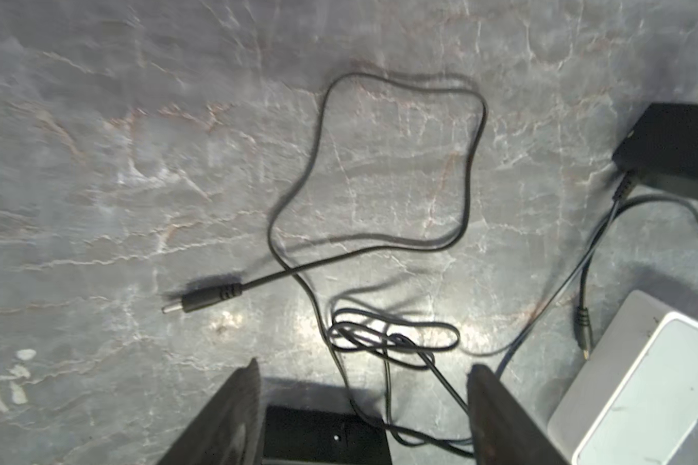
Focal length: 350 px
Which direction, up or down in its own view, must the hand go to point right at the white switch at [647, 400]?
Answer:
Down.
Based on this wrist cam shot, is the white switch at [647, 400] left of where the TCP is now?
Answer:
No.
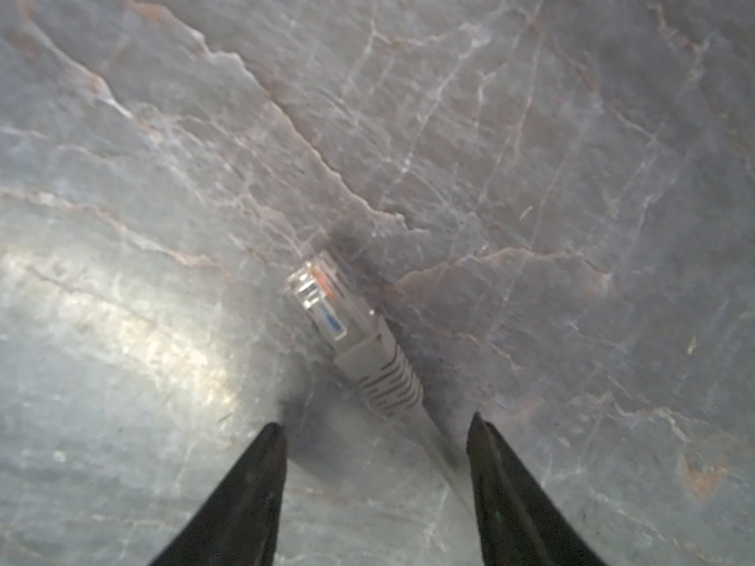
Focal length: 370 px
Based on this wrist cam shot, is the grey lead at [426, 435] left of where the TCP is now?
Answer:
No.
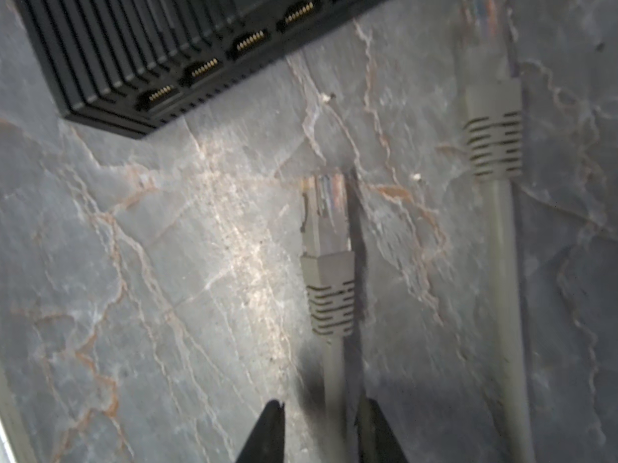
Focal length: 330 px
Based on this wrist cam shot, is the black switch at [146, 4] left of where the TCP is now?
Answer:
Yes.
